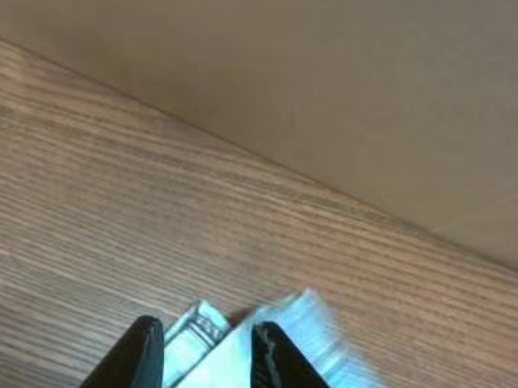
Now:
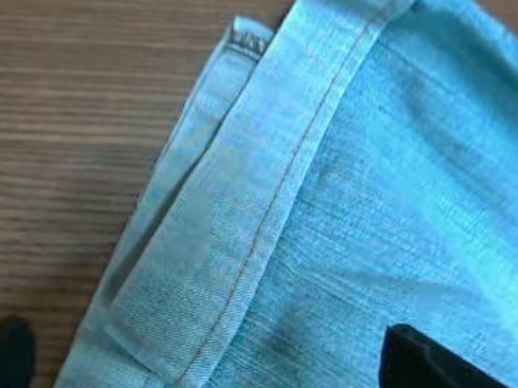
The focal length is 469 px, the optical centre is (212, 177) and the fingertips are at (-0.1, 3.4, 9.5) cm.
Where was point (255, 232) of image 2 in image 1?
out of view
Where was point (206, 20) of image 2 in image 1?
[179, 291]
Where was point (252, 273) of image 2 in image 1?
out of view
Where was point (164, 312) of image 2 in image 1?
out of view
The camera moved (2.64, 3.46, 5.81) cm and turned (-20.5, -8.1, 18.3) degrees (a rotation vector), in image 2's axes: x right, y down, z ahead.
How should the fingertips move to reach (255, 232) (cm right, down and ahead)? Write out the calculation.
In image 1: out of view, so can't triangulate
Depth: about 17.1 cm
Right of the camera = (x - centre x) * depth / focal length = (255 - 212) * 17.1 / 469 = 1.6 cm
Down from the camera = (y - centre y) * depth / focal length = (232 - 177) * 17.1 / 469 = 2.0 cm
From the fingertips = (right, down, depth) - fingertips = (1.6, 2.0, 17.1) - (-0.1, 3.4, 9.5) = (1.7, -1.4, 7.6) cm
Between the fingers? no
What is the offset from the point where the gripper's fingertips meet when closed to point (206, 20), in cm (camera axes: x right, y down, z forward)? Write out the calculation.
In image 1: (179, 291)
Lens distortion: small
Without the rotation = (179, 291) rotated by (20.5, 8.1, -18.3) degrees = (255, 117)
Parallax in y = 117 - 20 = 97 px
Pixels from centre = 117 - 177 = -60 px
Depth = (focal length * move down - pixels from centre * move ahead) / parallax = (469 * 3.46 - (-60) * 5.81) / 97 = (1622.74 - (-348.6)) / 97 = 1971.34 / 97 = 20.3 cm
Right of the camera = (x - centre x) * depth / focal length = (206 - 212) * 20.3 / 469 = -0.3 cm
Down from the camera = (y - centre y) * depth / focal length = (20 - 177) * 20.3 / 469 = -6.8 cm
From the fingertips = (right, down, depth) - fingertips = (-0.3, -6.8, 20.3) - (-0.1, 3.4, 9.5) = (-0.2, -10.2, 10.8) cm
Between the fingers? no
